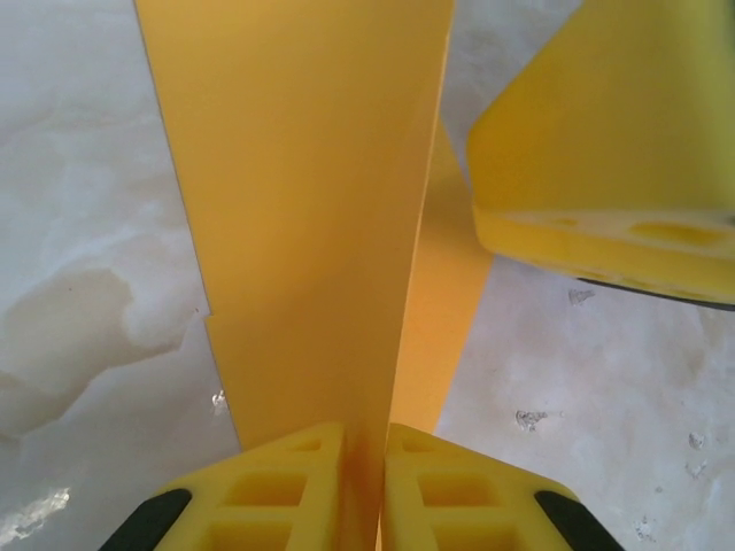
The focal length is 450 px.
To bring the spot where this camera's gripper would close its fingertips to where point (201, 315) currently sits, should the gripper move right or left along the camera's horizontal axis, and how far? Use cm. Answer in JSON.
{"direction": "left", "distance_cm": 3.9}

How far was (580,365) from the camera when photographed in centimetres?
15.6

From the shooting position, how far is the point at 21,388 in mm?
90

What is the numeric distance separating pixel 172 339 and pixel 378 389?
54mm

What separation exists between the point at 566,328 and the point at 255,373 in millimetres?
110

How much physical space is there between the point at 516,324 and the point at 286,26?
0.404ft

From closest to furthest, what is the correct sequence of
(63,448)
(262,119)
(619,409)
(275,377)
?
(63,448), (275,377), (262,119), (619,409)

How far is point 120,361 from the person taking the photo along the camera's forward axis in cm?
9.9

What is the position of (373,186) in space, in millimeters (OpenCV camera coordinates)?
(4, -29, 143)

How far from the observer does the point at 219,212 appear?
0.389 feet

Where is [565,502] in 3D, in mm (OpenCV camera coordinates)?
(28, 30, 61)

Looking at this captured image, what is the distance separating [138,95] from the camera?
0.118m

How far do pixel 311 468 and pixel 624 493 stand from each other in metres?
0.128

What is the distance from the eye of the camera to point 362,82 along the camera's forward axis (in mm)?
154

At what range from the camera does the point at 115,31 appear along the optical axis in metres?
0.121

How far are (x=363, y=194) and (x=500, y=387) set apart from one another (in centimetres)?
7.3

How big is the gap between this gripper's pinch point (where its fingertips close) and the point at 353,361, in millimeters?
31

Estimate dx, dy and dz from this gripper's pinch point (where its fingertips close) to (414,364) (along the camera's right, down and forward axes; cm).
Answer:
(1.5, -1.0, 3.5)

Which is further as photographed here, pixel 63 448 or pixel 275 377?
pixel 275 377

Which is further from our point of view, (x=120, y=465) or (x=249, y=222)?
(x=249, y=222)

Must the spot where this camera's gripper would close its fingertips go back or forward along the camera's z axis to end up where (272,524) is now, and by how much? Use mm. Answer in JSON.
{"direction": "back", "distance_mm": 36}

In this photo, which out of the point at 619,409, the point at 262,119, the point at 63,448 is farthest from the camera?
the point at 619,409

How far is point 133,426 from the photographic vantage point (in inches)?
3.78

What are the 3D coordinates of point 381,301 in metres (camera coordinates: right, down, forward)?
(0.006, 0.006, 0.131)

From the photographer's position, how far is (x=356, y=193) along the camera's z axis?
0.457 ft

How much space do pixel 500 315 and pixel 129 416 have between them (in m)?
0.110

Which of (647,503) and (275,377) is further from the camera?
(647,503)
